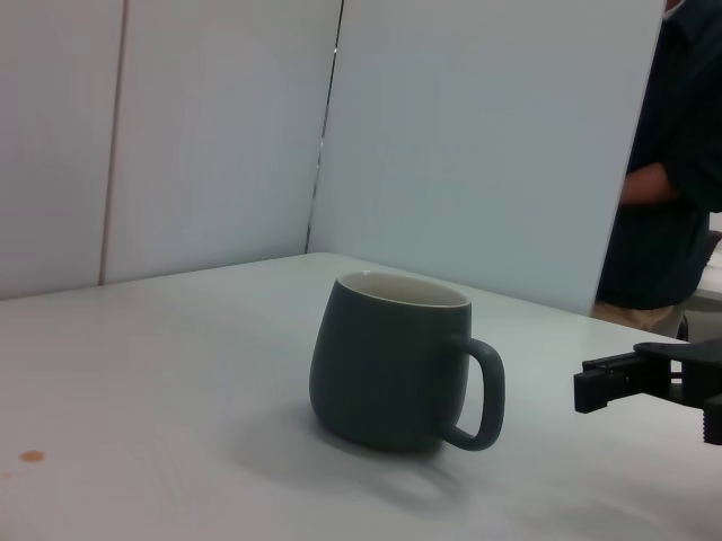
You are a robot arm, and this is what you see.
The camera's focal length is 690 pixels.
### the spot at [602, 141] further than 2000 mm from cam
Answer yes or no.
no

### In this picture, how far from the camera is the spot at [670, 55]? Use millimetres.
1288 mm

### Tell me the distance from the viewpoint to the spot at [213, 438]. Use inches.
14.6 in

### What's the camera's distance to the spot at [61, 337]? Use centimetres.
48.7 cm

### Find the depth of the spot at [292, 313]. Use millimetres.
637 mm

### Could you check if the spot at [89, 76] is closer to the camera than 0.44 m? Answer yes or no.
no

